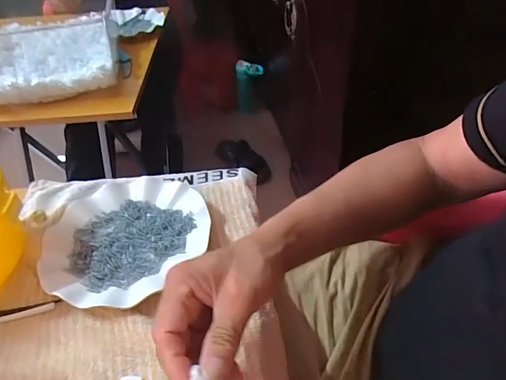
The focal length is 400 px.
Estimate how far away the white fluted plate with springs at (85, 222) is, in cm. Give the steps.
Edge pixels: (44, 290), (200, 194)
True size ≈ 21.5 cm
Apparent size = √((200 - 44)² + (290 - 194)²) = 183 px
Distance from the camera = focal length × true size / apparent size = 400 × 21.5 / 183 = 47.0 cm
